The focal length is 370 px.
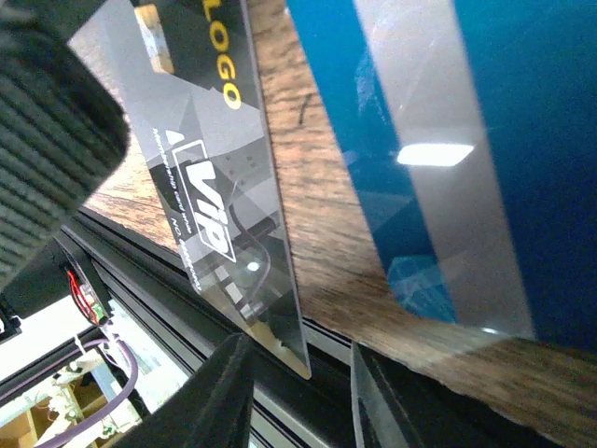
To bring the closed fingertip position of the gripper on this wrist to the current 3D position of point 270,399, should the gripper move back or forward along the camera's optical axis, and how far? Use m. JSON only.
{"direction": "forward", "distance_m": 0.019}

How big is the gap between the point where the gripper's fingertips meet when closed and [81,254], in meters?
0.266

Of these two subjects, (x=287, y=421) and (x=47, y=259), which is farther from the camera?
(x=47, y=259)

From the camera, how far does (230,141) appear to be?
0.063 m

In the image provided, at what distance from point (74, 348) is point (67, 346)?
12 mm

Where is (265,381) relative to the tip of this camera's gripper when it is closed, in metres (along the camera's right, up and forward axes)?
(-0.012, -0.017, 0.024)

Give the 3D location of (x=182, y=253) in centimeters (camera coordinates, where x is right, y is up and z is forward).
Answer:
(-3.5, -0.9, 11.3)

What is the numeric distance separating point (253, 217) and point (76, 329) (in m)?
0.764

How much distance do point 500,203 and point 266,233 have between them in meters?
0.043

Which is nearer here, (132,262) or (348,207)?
(348,207)

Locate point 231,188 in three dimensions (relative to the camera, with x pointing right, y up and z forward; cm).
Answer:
(-1.2, 0.7, 7.0)

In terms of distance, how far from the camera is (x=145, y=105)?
0.082 m

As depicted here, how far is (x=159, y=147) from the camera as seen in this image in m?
0.087

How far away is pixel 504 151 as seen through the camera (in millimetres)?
32

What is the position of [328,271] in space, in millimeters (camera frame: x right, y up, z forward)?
(5, -8, 61)

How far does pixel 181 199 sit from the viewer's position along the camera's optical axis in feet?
0.303

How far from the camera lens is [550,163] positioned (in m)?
0.030

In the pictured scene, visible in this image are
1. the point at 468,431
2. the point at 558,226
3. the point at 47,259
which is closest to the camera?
the point at 558,226

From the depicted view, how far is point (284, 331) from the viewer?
0.085 metres

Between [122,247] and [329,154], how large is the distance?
8.67 inches

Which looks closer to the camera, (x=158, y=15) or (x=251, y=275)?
(x=158, y=15)

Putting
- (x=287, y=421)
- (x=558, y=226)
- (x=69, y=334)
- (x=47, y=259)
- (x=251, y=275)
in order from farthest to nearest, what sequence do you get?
(x=69, y=334), (x=47, y=259), (x=287, y=421), (x=251, y=275), (x=558, y=226)

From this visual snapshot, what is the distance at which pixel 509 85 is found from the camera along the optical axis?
29 millimetres

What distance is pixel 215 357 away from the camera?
0.253ft

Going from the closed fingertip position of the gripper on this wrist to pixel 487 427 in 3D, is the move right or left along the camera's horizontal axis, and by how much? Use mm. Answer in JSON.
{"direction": "right", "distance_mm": 30}
